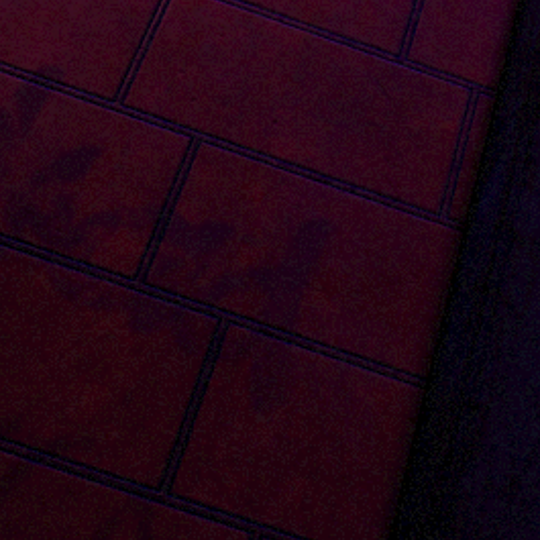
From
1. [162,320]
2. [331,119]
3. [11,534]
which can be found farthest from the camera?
[331,119]

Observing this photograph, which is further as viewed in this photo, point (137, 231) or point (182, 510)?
point (137, 231)

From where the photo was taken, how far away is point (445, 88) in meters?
2.16

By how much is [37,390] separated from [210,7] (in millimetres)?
1301

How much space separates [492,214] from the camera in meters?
1.73

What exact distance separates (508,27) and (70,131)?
1.46 metres

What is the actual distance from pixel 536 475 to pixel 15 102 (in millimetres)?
1675

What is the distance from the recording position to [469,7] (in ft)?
7.58

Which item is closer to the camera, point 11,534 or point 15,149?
point 11,534

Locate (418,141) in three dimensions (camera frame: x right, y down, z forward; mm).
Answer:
(447, -370, 2061)

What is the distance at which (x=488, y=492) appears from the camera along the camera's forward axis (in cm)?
132

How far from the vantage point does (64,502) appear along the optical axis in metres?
1.48

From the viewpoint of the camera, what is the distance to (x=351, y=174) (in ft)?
6.50

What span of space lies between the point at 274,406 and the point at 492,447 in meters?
0.55

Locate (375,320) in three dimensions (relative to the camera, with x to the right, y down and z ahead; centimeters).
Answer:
(29, 15, 179)

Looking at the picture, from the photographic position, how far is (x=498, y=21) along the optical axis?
7.56ft

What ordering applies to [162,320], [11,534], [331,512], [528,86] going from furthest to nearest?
[528,86], [162,320], [331,512], [11,534]

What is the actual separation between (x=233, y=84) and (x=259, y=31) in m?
0.22

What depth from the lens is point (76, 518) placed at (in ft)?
4.83

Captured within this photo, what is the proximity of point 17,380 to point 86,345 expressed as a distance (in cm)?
19

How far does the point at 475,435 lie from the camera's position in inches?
53.8

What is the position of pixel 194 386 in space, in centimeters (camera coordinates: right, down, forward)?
(-20, 31, 165)

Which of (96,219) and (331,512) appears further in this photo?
(96,219)
